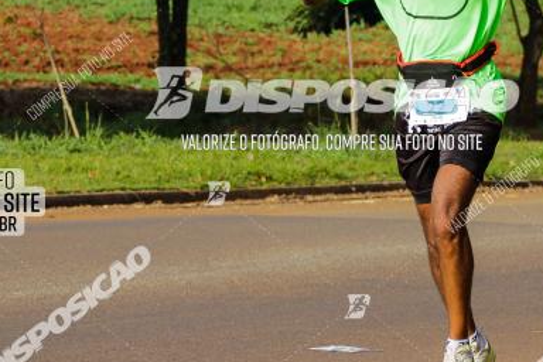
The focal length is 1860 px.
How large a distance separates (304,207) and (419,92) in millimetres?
10982

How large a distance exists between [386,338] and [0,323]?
2.12 meters

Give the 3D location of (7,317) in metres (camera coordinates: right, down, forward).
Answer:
(-1.47, 0.76, 10.51)

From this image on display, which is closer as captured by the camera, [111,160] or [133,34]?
[111,160]

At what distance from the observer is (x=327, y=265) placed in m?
13.2

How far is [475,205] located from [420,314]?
23.2 ft

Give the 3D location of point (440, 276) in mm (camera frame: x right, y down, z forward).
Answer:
(703, 397, 7736)

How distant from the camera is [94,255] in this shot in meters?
13.6

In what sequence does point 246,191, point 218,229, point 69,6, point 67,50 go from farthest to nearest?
point 69,6, point 67,50, point 246,191, point 218,229

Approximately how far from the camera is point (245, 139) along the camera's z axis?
24077mm

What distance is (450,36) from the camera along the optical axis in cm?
750

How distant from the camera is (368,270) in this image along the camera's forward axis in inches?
510

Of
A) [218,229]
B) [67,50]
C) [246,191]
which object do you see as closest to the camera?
[218,229]

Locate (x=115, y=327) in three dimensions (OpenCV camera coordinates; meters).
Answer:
(-0.85, 0.79, 10.20)

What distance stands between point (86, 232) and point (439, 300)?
455 centimetres

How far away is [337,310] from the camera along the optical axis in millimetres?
11039

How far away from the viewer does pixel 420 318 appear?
35.2ft

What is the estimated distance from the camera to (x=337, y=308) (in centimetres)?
1109

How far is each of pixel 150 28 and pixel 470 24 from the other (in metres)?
43.7

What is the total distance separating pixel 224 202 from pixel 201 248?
446 centimetres

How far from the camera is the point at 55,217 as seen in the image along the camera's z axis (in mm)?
17116

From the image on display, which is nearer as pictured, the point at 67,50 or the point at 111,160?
the point at 111,160

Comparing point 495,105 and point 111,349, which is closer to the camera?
point 495,105
